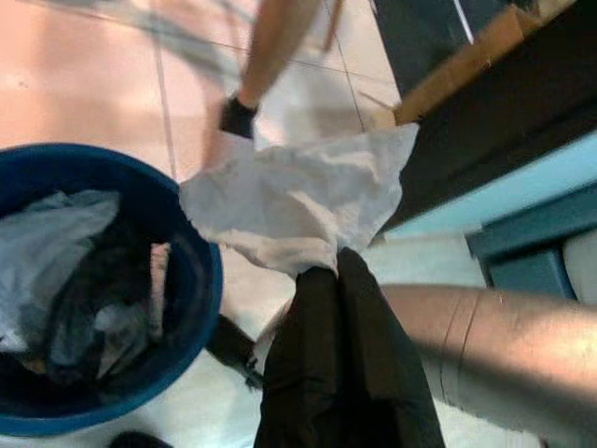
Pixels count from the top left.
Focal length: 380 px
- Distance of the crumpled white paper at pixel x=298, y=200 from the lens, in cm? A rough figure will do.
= 11
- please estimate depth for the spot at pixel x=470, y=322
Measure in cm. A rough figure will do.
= 26
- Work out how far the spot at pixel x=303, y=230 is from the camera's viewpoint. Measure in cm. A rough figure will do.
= 11
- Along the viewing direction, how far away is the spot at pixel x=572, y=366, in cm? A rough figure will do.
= 21
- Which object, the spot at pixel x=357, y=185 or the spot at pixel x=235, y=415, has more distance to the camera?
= spot at pixel x=235, y=415
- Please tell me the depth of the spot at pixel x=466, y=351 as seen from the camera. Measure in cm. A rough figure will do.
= 25
